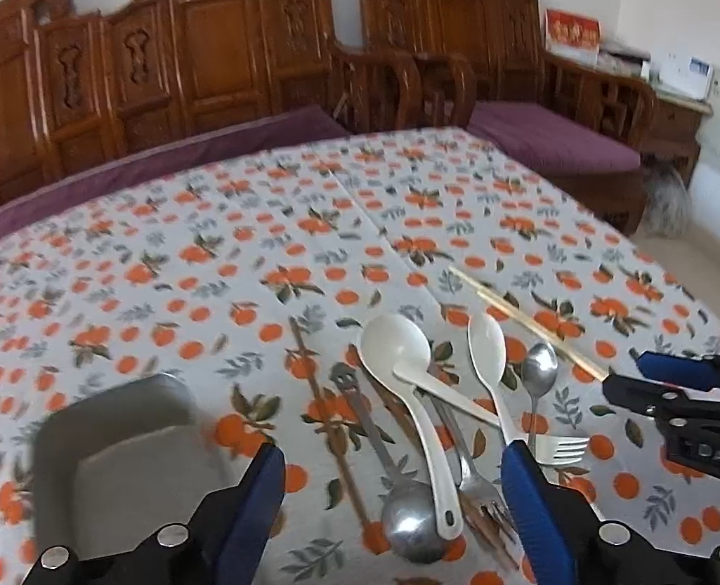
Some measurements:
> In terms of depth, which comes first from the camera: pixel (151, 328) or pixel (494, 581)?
Pixel (494, 581) is nearer the lens.
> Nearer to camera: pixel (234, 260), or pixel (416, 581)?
Should be pixel (416, 581).
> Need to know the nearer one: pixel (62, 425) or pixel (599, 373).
The closer one is pixel (62, 425).
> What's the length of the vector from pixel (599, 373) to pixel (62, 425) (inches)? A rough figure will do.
Somewhere around 16 inches.
